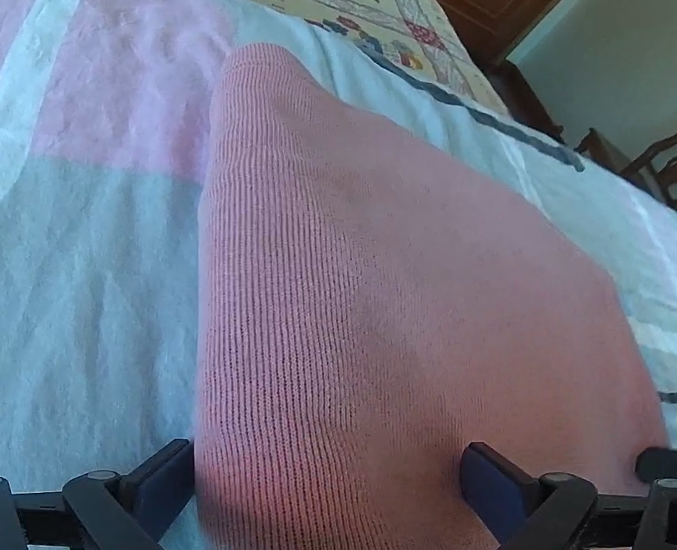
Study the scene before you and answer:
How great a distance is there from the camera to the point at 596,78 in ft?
8.434

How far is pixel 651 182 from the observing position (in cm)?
219.5

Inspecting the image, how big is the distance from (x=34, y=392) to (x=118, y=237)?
6.1cm

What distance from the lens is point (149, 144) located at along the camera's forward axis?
0.193 m

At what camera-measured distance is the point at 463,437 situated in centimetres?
14.0

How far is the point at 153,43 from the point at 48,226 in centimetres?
12.8

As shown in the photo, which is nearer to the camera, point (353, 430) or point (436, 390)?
point (353, 430)

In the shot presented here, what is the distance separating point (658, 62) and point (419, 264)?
2.895 meters

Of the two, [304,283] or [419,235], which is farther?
[419,235]

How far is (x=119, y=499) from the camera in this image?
0.089 metres

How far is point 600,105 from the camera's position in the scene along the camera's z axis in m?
2.537

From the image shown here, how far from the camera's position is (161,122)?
0.665 feet

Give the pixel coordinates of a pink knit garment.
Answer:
(386, 290)

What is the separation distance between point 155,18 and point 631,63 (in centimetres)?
292.4

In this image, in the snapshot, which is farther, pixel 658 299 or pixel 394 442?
pixel 658 299

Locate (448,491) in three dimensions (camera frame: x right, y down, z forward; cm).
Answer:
(2.9, 5.7, 12.6)

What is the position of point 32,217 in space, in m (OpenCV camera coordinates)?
(-0.102, -0.022, 0.151)

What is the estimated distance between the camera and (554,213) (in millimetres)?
342
